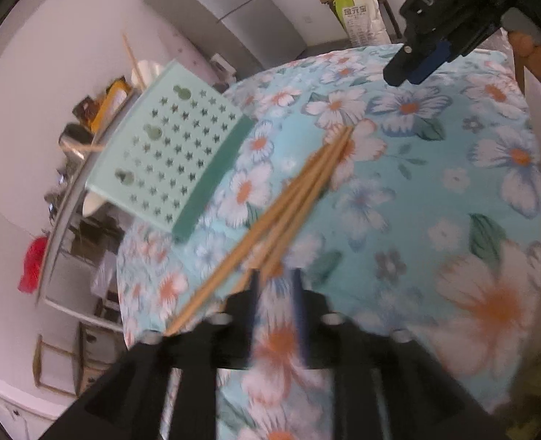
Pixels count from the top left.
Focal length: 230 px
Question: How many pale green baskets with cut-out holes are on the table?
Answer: One basket

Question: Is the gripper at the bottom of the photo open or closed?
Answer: The gripper is open, with a gap between its two dark fingers.

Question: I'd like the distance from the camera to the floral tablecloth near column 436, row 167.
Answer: 0.106 m

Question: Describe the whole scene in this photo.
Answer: A table covered with a light blue floral cloth holds a few thin wooden sticks lying side by side and a pale green basket with small holes in it. The view is tilted, with dark gripper fingers blurred at the bottom edge and another dark device reaching in at the top right. A cluttered area with assorted items and a white wall can be seen on the left.

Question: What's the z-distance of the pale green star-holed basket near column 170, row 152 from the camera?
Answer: 0.227 m

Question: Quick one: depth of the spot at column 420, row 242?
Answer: 0.097 m

